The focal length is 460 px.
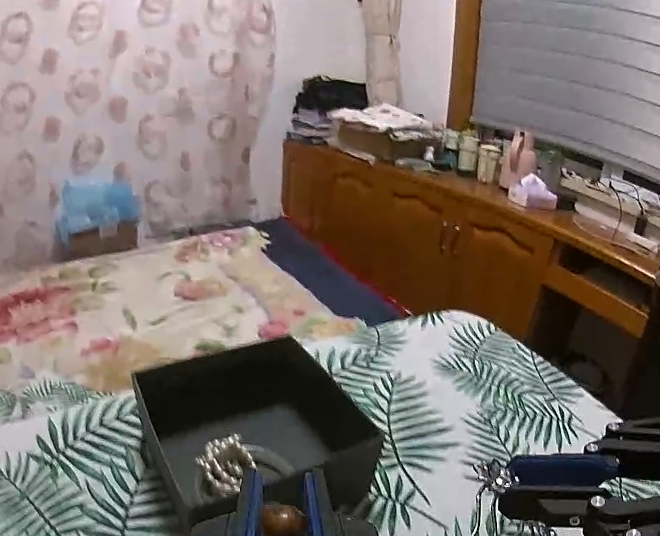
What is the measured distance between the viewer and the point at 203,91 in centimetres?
200.2

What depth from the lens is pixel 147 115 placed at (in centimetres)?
190.8

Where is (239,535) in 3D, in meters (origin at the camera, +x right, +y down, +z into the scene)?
(-0.018, 0.053, 0.079)

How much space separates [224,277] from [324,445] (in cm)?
98.6

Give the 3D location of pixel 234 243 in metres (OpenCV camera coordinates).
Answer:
(-0.308, -0.083, 1.468)

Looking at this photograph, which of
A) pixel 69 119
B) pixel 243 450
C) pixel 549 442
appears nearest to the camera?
pixel 243 450

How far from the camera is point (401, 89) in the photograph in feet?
7.183

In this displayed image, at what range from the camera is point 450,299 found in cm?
164.1

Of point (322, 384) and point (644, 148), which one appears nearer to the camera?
point (322, 384)

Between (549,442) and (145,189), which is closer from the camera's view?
(549,442)

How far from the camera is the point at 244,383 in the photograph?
0.337 m

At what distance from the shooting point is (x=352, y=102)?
2.191 meters

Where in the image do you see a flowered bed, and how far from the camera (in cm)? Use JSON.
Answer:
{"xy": [63, 310], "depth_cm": 100.9}

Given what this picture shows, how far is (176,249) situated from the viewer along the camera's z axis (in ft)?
4.545

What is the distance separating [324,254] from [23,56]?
153.6cm

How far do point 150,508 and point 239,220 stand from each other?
214.5 cm

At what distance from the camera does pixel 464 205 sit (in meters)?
1.539

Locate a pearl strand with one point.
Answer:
(222, 458)

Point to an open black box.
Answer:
[174,451]

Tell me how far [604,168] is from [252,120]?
1.611 metres
